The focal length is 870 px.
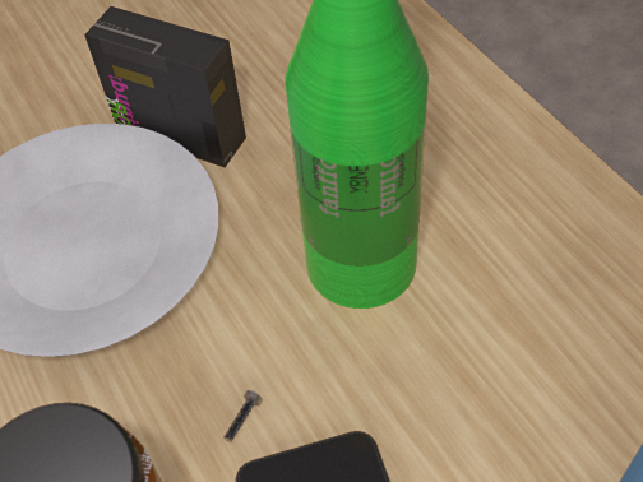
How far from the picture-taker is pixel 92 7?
0.624 m

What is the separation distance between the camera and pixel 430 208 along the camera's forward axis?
0.500m

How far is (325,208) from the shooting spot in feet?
1.315

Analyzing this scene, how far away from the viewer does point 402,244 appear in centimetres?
42.9

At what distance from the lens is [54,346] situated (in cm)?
44.0

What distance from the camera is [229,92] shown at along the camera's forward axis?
0.496 metres

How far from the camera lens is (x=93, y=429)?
317 mm

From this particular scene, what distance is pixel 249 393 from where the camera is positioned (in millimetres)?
427
